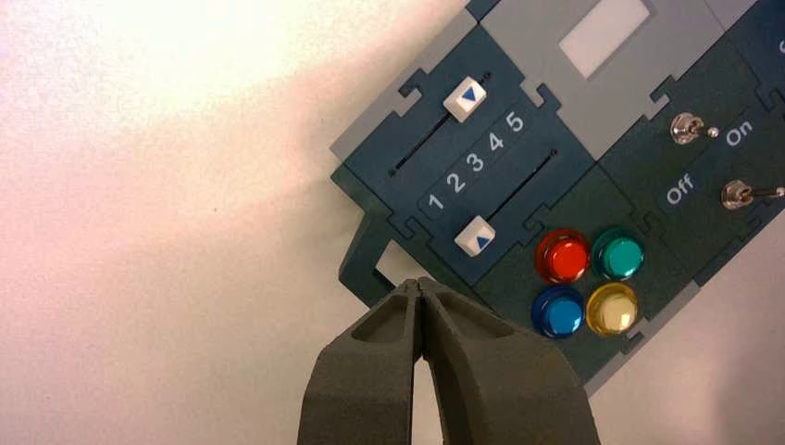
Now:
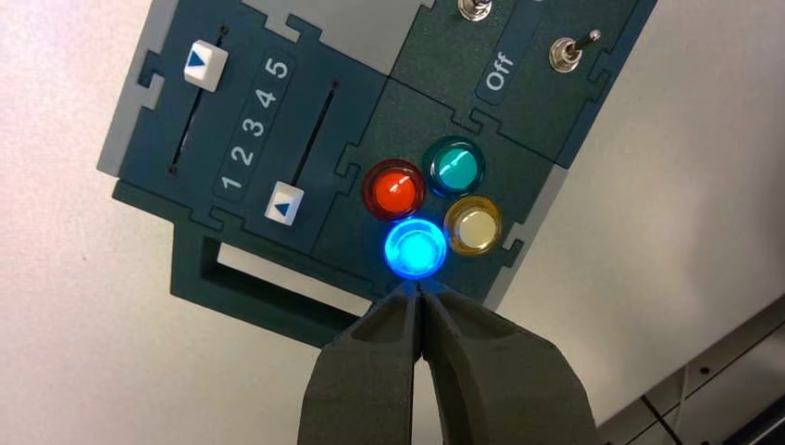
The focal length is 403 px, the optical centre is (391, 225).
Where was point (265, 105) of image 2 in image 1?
[492, 148]
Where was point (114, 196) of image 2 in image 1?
[332, 176]
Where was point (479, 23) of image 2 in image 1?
[680, 146]
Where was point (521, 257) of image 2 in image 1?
[636, 349]
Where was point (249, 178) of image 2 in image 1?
[452, 203]
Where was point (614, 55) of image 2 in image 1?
[769, 208]
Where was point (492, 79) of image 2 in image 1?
[672, 193]
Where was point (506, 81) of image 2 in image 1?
[682, 199]
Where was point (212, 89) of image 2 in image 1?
[461, 120]
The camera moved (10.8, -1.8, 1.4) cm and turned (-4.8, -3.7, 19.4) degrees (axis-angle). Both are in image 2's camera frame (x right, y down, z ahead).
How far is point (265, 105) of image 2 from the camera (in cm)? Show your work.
In image 1: (492, 148)
Lens distortion: small
Corrected for the turn = (492, 148) rotated by (4.8, 3.7, -19.4) degrees = (484, 76)
Disparity in x = 484 − 265 = 219 px
Pixels from centre = 484 − 391 = 93 px
Depth = (focal length × move right − pixels from centre × move ahead) ÷ disparity = (403 × 10.8 − 93 × 1.4) ÷ 219 = (4352.4 − 130.2) ÷ 219 = 4222.2 ÷ 219 = 19.3 cm
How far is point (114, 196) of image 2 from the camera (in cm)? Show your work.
In image 1: (332, 176)
Lens distortion: small
Corrected for the turn = (332, 176) rotated by (4.8, 3.7, -19.4) degrees = (339, 161)
Disparity in x = 339 − 114 = 225 px
Pixels from centre = 339 − 391 = -52 px
Depth = (focal length × move right − pixels from centre × move ahead) ÷ disparity = (403 × 10.8 − (-52) × 1.4) ÷ 225 = (4352.4 − (-72.8)) ÷ 225 = 4425.2 ÷ 225 = 19.7 cm
